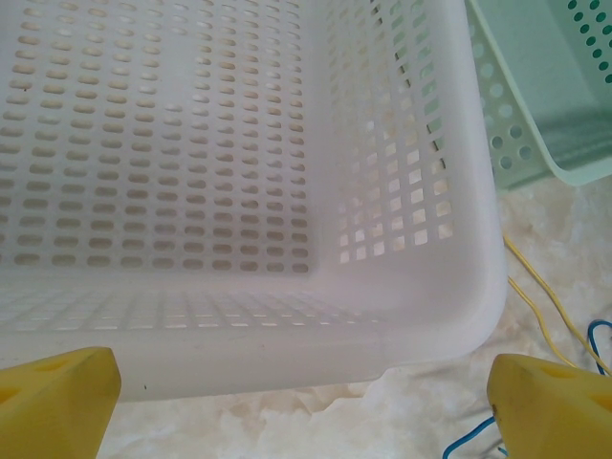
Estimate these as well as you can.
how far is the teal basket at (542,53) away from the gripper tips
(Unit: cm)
Approximately 43.9 cm
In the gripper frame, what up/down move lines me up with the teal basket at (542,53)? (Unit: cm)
7.0 cm up
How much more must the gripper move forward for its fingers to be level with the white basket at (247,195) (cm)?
Approximately 14.8 cm
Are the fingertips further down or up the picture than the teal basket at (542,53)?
Down
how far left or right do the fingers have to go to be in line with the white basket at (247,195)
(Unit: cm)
3.4 cm to the left
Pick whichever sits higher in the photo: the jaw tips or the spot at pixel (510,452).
The jaw tips
